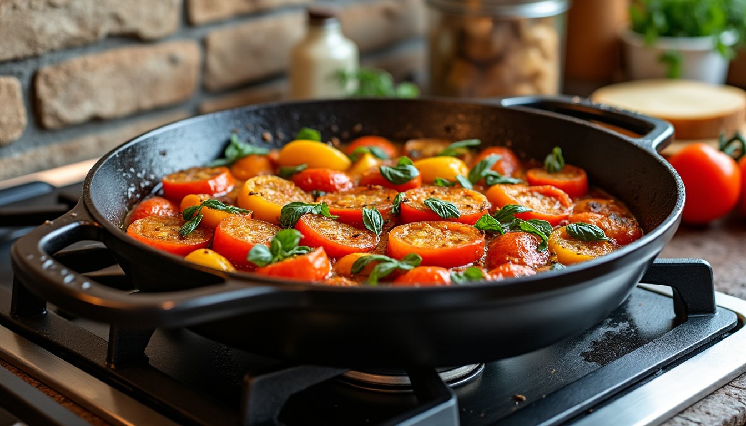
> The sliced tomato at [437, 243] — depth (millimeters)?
665 mm
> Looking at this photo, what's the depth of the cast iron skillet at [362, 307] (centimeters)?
55 cm
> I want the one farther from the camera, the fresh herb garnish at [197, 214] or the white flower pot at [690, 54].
The white flower pot
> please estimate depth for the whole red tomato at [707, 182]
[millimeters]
865 mm
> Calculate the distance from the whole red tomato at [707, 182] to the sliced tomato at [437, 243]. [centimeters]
29 cm
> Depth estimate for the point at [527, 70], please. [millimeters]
1064 mm
